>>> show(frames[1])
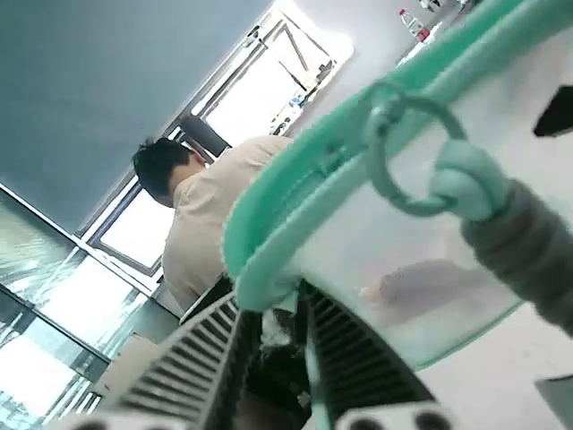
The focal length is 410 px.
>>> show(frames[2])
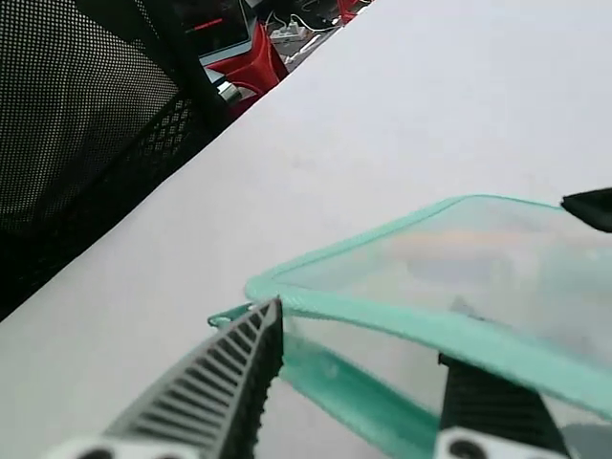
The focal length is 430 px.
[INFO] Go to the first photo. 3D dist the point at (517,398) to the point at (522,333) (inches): 2
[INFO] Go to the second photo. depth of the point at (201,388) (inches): 3
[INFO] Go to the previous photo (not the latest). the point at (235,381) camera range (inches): 4
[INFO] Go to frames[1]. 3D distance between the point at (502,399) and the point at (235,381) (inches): 12
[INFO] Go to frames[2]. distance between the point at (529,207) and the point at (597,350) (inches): 3
